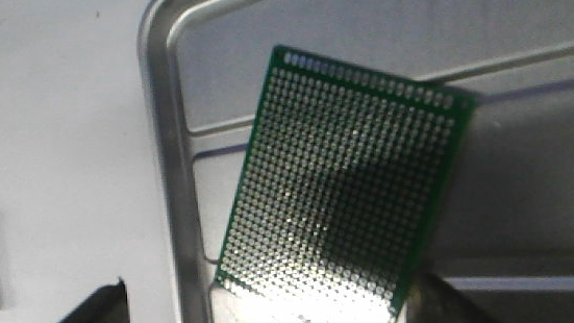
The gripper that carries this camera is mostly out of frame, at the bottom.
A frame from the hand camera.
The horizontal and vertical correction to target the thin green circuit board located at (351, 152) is 2.3 cm to the right and 2.8 cm up.
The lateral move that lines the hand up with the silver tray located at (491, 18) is 5.1 cm to the right.
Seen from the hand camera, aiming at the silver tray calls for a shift up.
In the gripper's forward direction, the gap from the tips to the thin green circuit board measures 3.6 cm.
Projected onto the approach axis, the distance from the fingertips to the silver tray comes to 2.8 cm.
